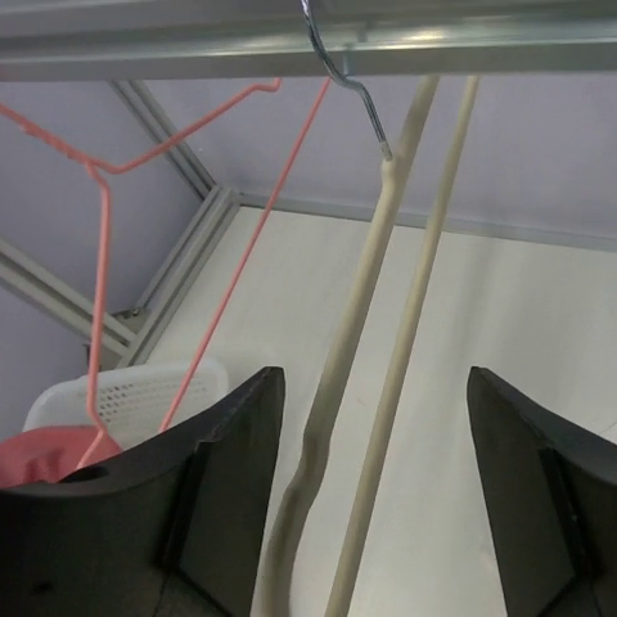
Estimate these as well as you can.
Q1. Side offset from my fingertips to the rail near [478, 52]?
A1. 2.8 cm to the right

Q2. What's the forward offset of the rail near [478, 52] from the fingertips along the tool axis?
A2. 5.8 cm

